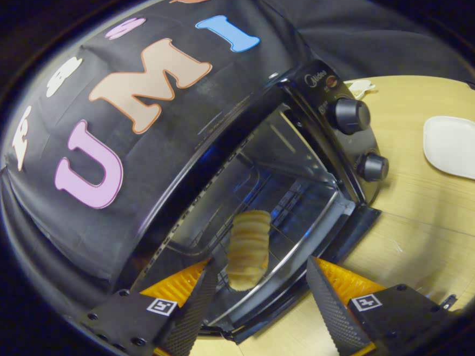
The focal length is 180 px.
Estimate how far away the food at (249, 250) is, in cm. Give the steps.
True size ≈ 3.8 cm
Opposite edges: (228, 248), (269, 252)
Size in pixels = √((269 - 228)² + (252 - 248)²) = 41 px
Distance = focal length · true size / size in pixels = 180 · 3.8 / 41 = 16.7 cm
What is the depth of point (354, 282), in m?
0.091
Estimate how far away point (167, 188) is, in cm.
9.4
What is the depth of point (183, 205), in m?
0.100
